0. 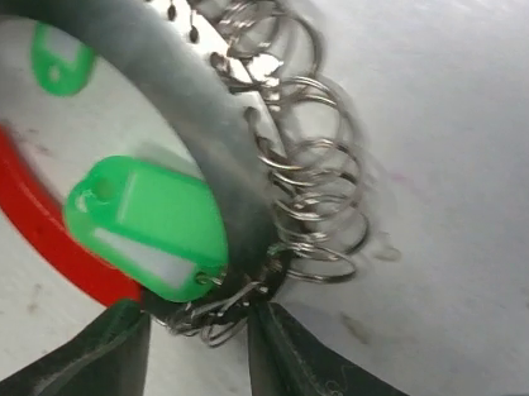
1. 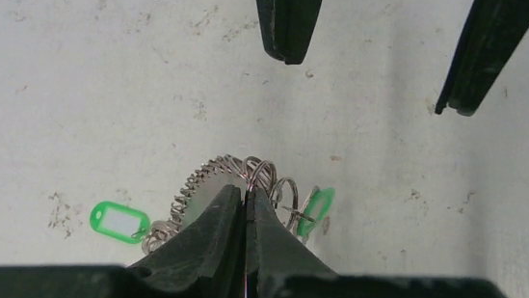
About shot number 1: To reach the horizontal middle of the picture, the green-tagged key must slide right.
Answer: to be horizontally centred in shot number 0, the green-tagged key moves right.
